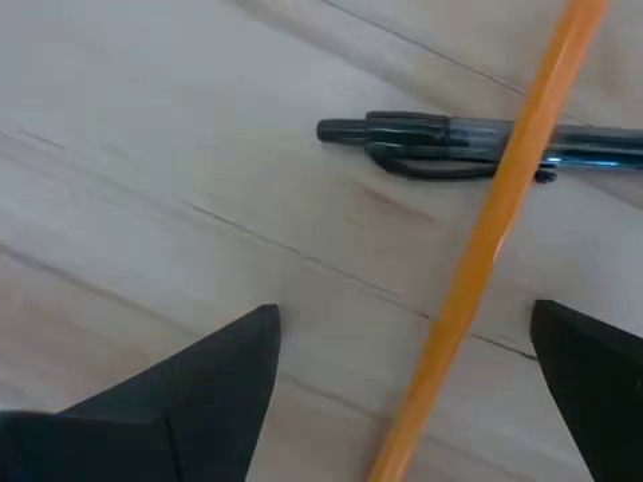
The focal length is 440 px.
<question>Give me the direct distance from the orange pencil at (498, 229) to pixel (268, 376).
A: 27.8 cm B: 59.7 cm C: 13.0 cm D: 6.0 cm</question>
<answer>D: 6.0 cm</answer>
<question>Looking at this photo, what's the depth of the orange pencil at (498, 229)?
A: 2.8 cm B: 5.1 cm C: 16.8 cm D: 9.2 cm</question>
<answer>D: 9.2 cm</answer>
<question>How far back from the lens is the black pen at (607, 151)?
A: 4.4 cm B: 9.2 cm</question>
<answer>B: 9.2 cm</answer>
